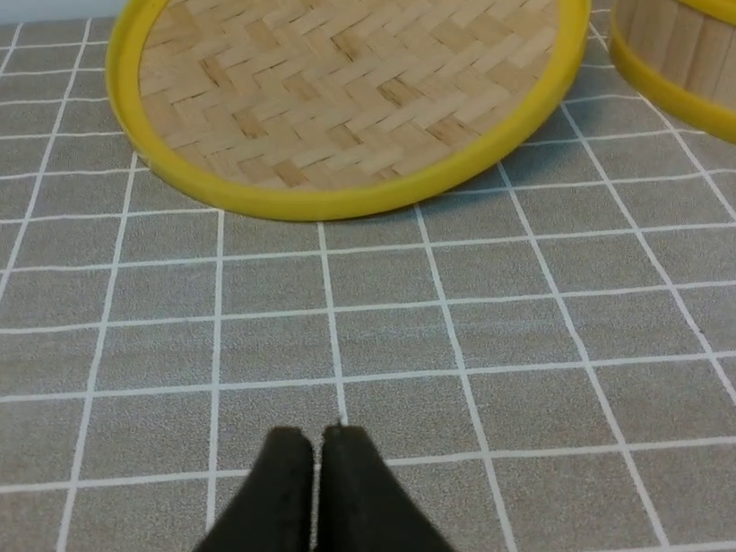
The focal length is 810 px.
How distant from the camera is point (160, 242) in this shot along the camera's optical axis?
0.372 m

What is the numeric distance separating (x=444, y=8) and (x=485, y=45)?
0.043 metres

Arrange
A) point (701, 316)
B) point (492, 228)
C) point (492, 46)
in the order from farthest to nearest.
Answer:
1. point (492, 46)
2. point (492, 228)
3. point (701, 316)

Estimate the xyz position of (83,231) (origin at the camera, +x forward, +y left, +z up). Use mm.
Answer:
(377, 135, 21)

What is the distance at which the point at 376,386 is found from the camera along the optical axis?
307mm

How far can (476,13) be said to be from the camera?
456mm

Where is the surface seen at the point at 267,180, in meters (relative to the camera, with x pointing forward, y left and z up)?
(0.398, 0.050, 0.047)

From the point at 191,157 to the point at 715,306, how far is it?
25.2 cm

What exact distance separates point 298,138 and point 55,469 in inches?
8.56

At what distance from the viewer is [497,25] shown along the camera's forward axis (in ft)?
1.460

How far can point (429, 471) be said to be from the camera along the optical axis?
0.279 m

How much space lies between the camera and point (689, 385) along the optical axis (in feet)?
1.025

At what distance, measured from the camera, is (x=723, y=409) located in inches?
12.00

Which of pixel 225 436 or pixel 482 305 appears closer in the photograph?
pixel 225 436

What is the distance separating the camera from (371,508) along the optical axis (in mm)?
89

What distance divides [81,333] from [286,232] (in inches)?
4.18

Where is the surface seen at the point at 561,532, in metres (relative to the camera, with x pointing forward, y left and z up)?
(0.264, -0.061, -0.082)

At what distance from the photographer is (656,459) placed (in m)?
0.287

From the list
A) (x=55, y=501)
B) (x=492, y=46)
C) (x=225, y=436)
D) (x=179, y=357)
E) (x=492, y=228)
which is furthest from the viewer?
(x=492, y=46)

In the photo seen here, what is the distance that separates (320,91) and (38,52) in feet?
0.684

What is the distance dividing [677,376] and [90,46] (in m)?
0.413

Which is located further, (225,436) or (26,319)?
(26,319)

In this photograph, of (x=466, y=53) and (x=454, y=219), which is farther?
(x=466, y=53)
